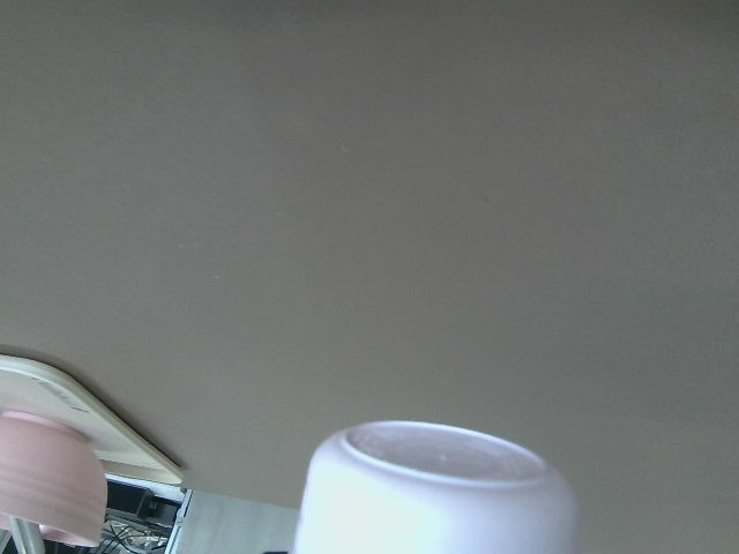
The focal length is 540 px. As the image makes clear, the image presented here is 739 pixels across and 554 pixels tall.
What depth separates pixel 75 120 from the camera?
198 mm

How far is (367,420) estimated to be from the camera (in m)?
0.398

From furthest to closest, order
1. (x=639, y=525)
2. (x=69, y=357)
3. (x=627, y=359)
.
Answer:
(x=639, y=525), (x=69, y=357), (x=627, y=359)

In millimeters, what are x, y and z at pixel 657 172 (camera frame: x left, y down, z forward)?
(-92, -34, 171)

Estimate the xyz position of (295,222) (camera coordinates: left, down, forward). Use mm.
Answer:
(31, -24, 224)

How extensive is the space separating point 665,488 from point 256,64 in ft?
1.364

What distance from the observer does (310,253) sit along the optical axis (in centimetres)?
24.0

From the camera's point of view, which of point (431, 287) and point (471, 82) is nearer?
point (471, 82)

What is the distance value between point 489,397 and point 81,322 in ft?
0.863

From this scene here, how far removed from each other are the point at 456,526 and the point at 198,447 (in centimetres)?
41.7

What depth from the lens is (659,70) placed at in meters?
0.144

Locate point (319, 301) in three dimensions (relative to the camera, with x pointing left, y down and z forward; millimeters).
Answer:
(26, 11, 273)

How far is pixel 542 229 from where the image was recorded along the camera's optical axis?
0.660 feet

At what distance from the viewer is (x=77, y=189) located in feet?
0.760

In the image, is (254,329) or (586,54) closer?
(586,54)

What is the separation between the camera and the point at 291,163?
0.196 m

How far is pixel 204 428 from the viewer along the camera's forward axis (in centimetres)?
48.6

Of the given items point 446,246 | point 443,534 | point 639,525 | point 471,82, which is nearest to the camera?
point 471,82

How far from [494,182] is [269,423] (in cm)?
32.0

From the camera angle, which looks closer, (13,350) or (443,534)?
(443,534)

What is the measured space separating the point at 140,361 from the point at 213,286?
0.464 feet

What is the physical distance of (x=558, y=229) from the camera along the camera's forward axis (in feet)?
0.655

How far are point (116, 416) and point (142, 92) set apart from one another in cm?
39.6
